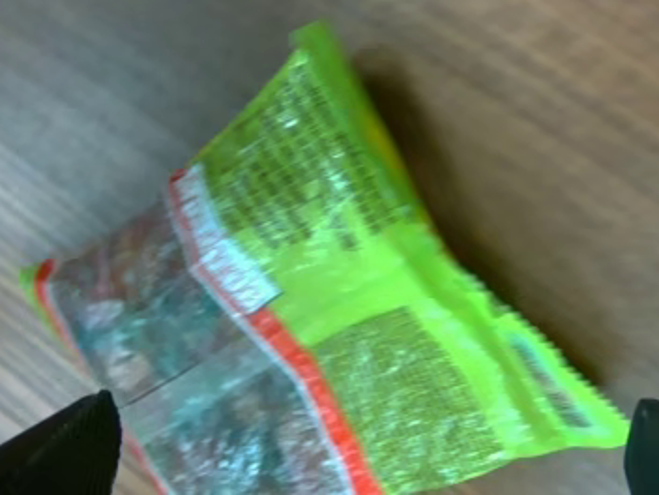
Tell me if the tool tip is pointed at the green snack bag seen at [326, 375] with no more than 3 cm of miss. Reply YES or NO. NO
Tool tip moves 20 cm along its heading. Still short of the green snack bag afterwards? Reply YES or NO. NO
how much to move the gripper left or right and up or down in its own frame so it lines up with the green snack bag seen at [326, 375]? left 1.4 cm, down 5.1 cm
